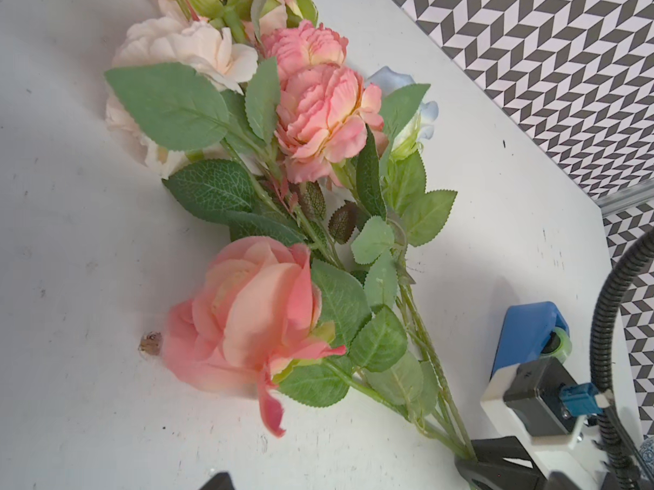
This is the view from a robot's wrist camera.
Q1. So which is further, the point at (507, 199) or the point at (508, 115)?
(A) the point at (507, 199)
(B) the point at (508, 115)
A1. B

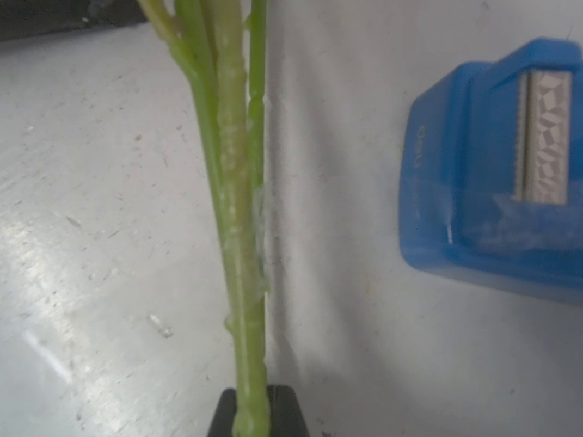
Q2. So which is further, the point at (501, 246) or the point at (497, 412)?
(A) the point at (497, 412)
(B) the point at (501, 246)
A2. A

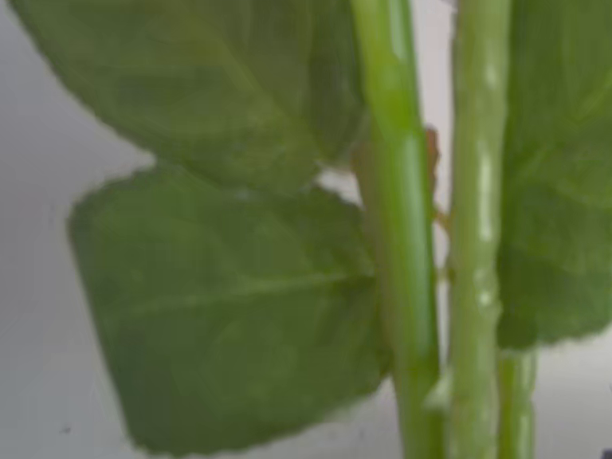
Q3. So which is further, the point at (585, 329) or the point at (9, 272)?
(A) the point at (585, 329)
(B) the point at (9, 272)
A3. B

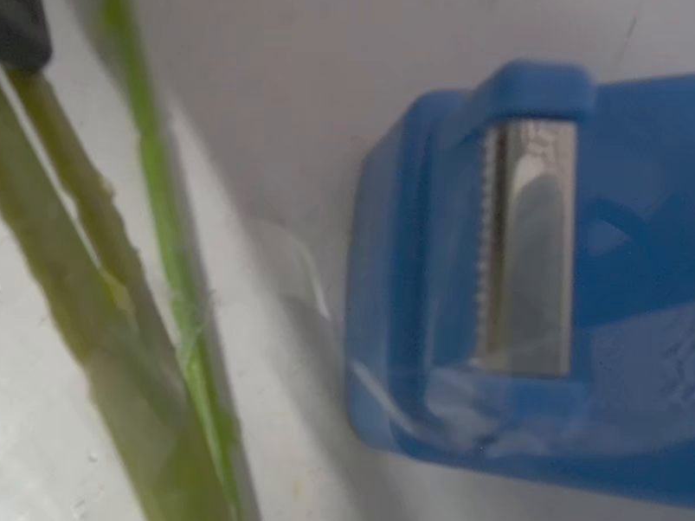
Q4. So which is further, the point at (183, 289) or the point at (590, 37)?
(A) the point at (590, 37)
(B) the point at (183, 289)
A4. A

